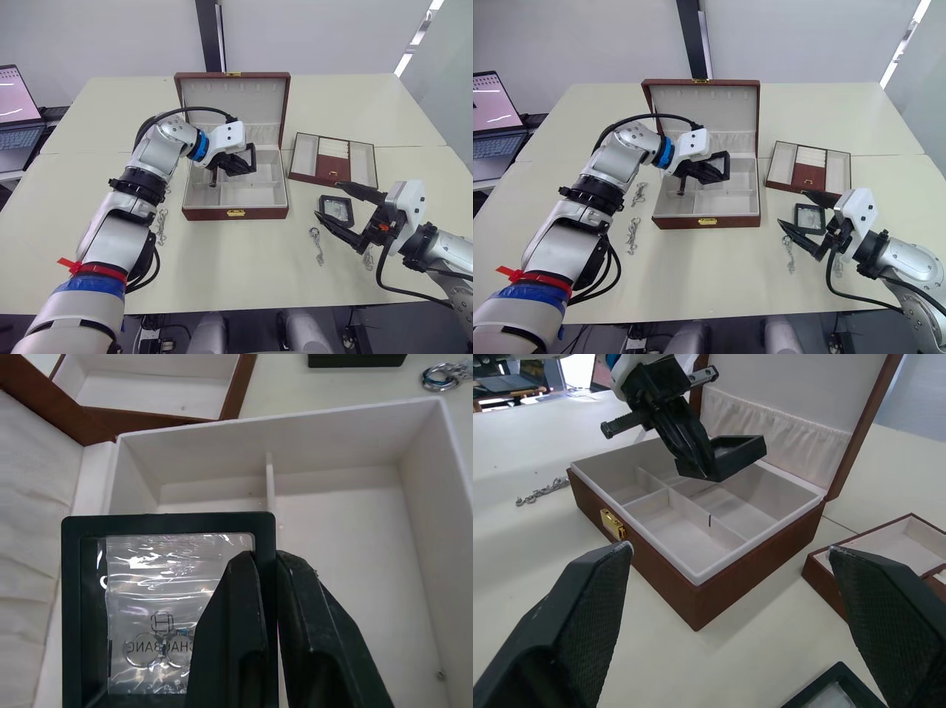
Less than 20 centimetres from the camera: is that where the case seen at column 168, row 598 is?
Yes.
Distance from camera: which is greater, the spot at column 229, row 532 or the divider seen at column 268, row 480?
The divider seen at column 268, row 480.
Work out how far the spot at column 363, row 430 is from the camera's viewpoint.
14.4 centimetres.
distance the spot at column 97, row 547 and the divider seen at column 268, row 480
9.5 centimetres.
Work out how far the spot at column 124, row 574 is from the camera's viewpoint.
10.4 centimetres.
Distance of the spot at column 279, row 617 from the lens?
8.3 centimetres.
Estimate the camera's range to the spot at column 142, row 644.
10.1 centimetres.
